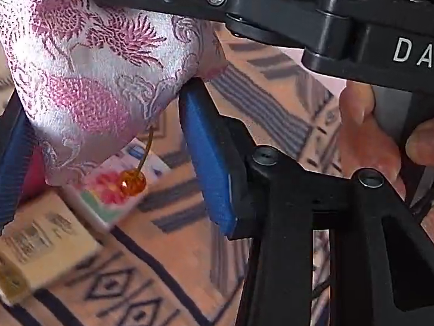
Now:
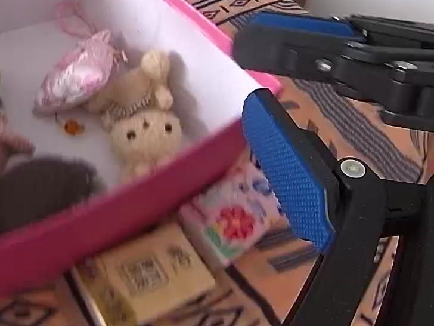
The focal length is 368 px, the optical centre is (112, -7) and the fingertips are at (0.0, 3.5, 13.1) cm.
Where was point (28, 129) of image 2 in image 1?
out of view
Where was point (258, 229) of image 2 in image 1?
[137, 193]
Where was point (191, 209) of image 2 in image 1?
[67, 177]
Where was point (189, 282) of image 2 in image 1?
[74, 246]
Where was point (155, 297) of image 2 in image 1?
[44, 262]
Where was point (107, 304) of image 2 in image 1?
out of view
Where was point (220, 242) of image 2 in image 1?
[99, 206]
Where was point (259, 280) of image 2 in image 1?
[146, 241]
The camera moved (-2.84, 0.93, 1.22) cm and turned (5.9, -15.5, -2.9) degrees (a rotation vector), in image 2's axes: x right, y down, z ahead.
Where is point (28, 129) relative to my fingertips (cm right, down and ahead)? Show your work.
Match in image 1: out of view, so can't triangulate
Estimated depth ≈ 27.4 cm
Right of the camera ≈ -6.7 cm
Down from the camera ≈ 10.8 cm
Offset = (right, down, depth) − fingertips = (-6.7, 10.8, 27.4) − (0.0, 3.5, 13.1) = (-6.7, 7.3, 14.3) cm
Between the fingers? no
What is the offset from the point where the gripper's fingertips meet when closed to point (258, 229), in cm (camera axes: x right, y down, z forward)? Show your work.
Match in image 1: (137, 193)
Lens distortion: too large to triangulate
Estimated depth ≈ 19.6 cm
Right of the camera ≈ 9.8 cm
Down from the camera ≈ 15.8 cm
Offset = (right, down, depth) − fingertips = (9.8, 15.8, 19.6) − (0.0, 3.5, 13.1) = (9.8, 12.3, 6.5) cm
Between the fingers? no
